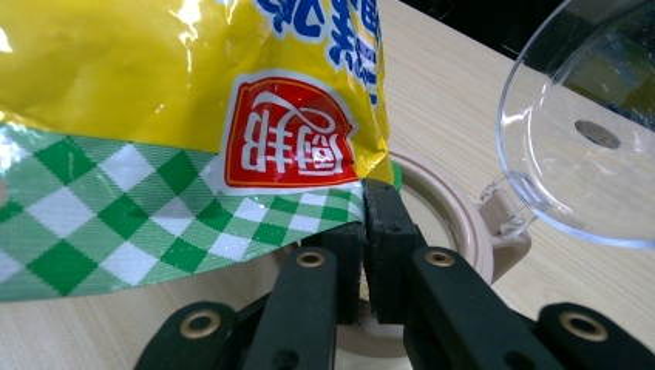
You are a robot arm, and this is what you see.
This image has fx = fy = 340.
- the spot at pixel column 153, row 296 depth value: 17 cm
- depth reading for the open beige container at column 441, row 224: 13 cm
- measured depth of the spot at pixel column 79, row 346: 15 cm
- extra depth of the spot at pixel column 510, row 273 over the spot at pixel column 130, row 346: 7 cm
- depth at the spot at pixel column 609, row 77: 11 cm
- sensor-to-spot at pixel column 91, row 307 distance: 16 cm
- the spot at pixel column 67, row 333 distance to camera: 15 cm
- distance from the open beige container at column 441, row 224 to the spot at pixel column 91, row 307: 17 cm
